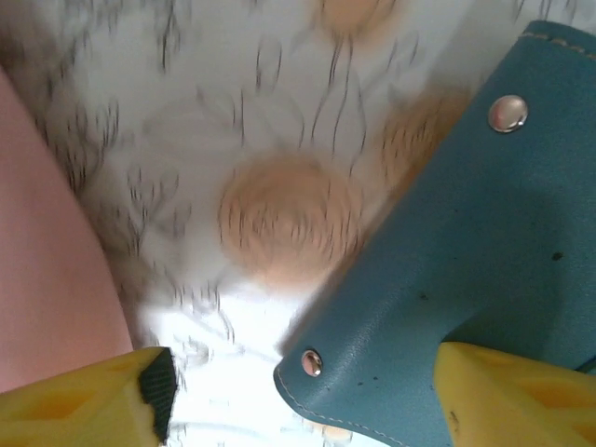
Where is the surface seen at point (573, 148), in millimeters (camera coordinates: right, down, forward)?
(53, -15, 70)

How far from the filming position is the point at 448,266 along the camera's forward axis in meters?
0.08

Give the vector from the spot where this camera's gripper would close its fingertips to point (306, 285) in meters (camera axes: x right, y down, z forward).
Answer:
(0.001, -0.018, 0.009)

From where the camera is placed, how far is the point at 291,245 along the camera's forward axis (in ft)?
0.33

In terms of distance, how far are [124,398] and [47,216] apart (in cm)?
5.1

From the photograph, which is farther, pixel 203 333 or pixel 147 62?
pixel 203 333

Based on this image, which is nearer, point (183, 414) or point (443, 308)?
point (443, 308)

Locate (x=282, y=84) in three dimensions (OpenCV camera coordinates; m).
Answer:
(-0.004, -0.033, 0.085)

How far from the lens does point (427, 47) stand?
79mm

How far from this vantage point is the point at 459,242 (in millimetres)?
80

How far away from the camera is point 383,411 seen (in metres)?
0.10

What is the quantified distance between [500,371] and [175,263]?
3.35 inches

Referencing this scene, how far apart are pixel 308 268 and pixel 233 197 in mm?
28

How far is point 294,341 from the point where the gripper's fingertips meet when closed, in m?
0.02

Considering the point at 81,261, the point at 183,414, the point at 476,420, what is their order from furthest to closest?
the point at 183,414 > the point at 81,261 > the point at 476,420

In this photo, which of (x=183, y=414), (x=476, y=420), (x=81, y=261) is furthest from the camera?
(x=183, y=414)

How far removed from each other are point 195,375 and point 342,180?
8.0cm

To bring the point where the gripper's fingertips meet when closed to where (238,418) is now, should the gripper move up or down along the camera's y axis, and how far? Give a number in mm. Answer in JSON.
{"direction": "down", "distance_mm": 31}

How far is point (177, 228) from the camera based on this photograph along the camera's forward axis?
10.1cm

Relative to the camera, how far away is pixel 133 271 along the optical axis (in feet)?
0.35

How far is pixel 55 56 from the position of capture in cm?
8.9

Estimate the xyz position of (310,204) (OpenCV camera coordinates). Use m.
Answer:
(0.003, -0.005, 0.095)

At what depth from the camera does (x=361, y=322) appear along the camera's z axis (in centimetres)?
9.1

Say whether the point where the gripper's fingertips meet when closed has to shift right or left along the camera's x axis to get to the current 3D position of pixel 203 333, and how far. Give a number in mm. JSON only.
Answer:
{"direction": "left", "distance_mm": 31}

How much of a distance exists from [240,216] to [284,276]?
2.1cm

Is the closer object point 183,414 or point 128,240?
point 128,240

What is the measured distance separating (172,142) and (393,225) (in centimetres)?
5.9
